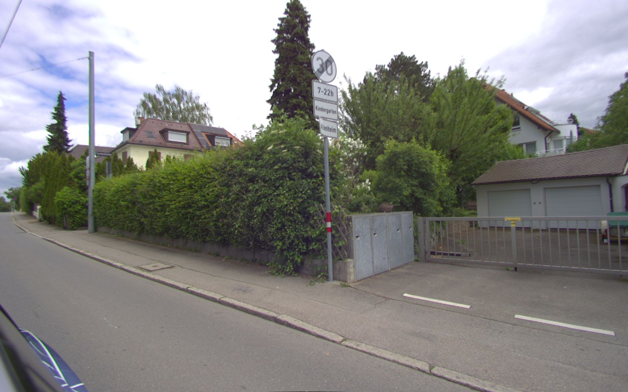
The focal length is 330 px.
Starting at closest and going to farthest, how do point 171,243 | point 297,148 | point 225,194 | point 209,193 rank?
point 297,148
point 225,194
point 209,193
point 171,243

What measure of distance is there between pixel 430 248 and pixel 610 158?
13.5 metres

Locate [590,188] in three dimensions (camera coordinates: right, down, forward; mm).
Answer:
(12902, -279, 14946)

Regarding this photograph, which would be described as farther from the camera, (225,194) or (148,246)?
(148,246)

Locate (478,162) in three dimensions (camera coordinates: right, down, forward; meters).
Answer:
(8.22, -1.54, 15.85)

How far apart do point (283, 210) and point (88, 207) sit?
1447 centimetres

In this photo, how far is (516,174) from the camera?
1766cm

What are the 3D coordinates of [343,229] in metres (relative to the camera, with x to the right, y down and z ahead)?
(0.63, 0.61, 5.95)

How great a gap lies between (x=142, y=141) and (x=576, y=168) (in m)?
37.0

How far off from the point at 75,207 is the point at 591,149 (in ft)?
95.1

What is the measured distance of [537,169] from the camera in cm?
1724

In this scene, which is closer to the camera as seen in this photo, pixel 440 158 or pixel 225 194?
pixel 225 194

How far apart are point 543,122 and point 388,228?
28.3m

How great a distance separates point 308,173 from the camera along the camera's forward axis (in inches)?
271

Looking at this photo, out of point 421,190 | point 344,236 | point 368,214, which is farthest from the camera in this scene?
point 421,190

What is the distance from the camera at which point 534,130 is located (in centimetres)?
2704

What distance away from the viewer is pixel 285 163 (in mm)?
6799

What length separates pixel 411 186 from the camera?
9.23 m

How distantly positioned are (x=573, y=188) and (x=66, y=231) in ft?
91.0

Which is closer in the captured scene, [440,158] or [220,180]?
[220,180]

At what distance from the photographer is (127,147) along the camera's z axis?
1340 inches

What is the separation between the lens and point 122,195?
1336 centimetres

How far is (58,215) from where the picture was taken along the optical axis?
70.4 ft
